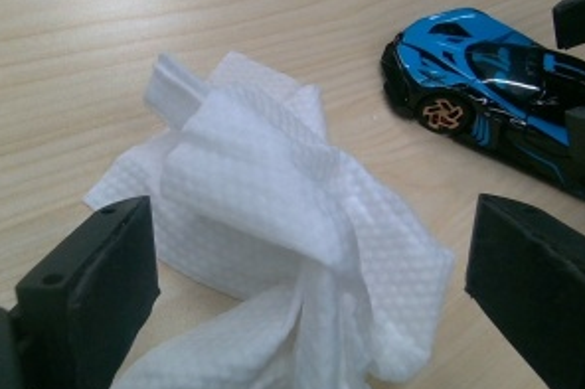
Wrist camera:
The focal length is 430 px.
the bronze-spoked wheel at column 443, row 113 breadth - 23 millimetres
